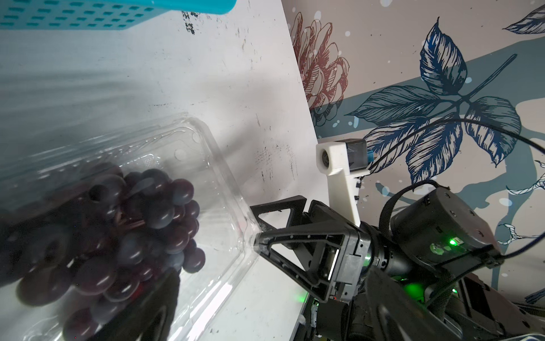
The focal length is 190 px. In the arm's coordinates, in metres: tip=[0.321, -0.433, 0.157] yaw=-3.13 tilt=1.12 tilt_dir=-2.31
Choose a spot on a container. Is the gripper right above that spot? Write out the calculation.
Container: pixel (174, 147)
Spot straight below the gripper: (183, 257)
Gap right in the picture ≈ 0.011 m, ignoring height (the point only appears left of the landing spot because of the viewpoint)
Gap up in the picture ≈ 0.095 m
Picture right, in the arm's axes = (cos(yaw), sin(yaw)) = (cos(-3.13), sin(-3.13)) = (-1.000, -0.012)
Picture up, in the arm's axes = (-sin(yaw), cos(yaw)) = (0.012, -1.000)
Move = gap right × picture right + gap up × picture up = 0.011 × (-1.000, -0.012) + 0.095 × (0.012, -1.000) = (-0.010, -0.095) m
Goal = tip + move = (0.321, -0.433) + (-0.010, -0.095) = (0.311, -0.528) m
Length of the move = √((-0.010)² + (-0.095)²) = 0.096 m
Lined up (within 0.02 m)? 0.096 ≥ 0.02, so no
